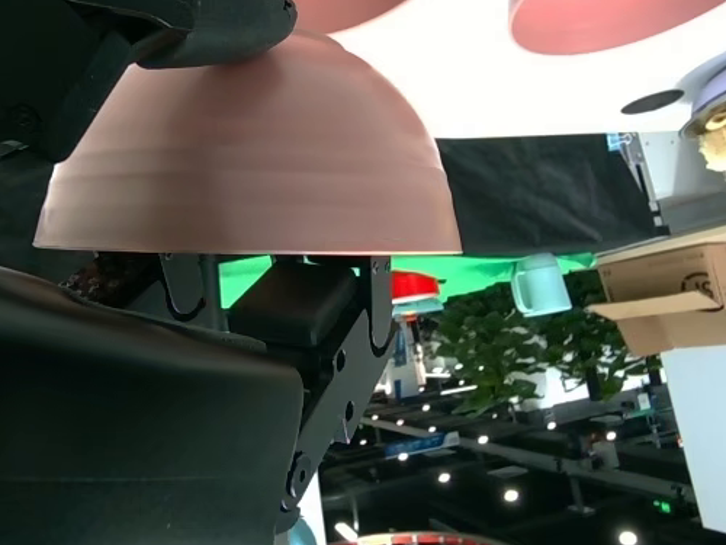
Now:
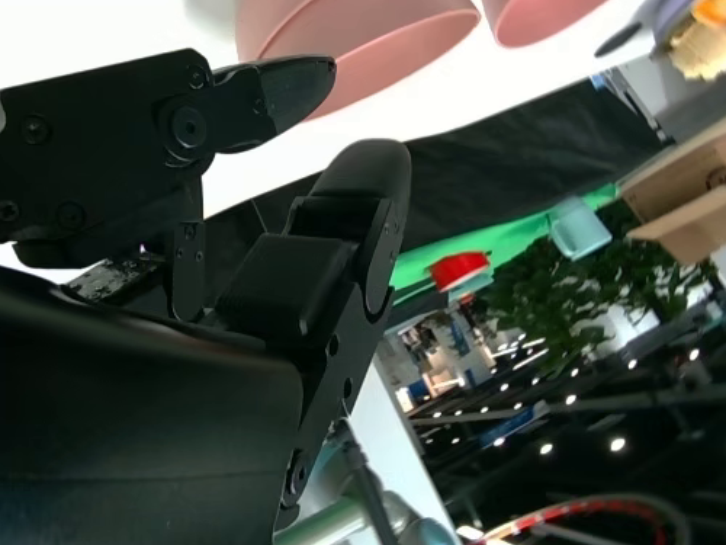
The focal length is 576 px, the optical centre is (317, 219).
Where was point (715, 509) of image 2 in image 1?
out of view
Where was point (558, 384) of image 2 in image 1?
[476, 421]
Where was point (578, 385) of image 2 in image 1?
[494, 429]
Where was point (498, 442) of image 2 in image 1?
[402, 457]
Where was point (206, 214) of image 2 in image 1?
hidden
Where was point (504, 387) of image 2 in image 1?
[426, 407]
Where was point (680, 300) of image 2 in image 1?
[616, 382]
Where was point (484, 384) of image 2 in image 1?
[408, 398]
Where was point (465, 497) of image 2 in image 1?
[352, 498]
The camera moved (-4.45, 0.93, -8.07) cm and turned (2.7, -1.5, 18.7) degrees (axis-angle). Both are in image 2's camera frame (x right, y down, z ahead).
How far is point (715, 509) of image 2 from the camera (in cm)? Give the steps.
In image 1: out of view, so can't triangulate
Depth by eye ≈ 397.6 cm
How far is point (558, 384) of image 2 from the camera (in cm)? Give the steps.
In image 1: (476, 421)
Lens distortion: small
With the camera's turn undone = (476, 421) rotated by (-2.7, 1.5, -18.7) degrees = (557, 387)
Parallax in y = 387 − 384 = 3 px, too small to triangulate
Depth by eye ≈ 566.9 cm
